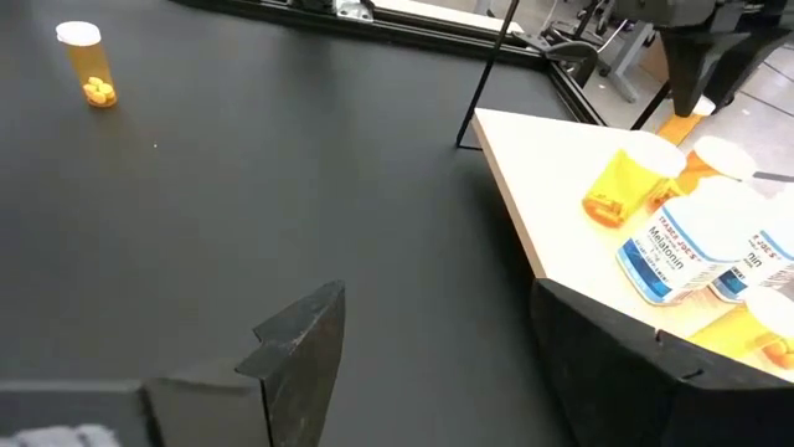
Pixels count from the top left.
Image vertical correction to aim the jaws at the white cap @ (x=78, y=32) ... up
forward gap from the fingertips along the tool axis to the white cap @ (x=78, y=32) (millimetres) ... 243
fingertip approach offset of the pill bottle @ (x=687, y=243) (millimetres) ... 129
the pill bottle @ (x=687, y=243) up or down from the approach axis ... down
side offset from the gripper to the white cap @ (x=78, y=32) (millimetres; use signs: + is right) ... -258
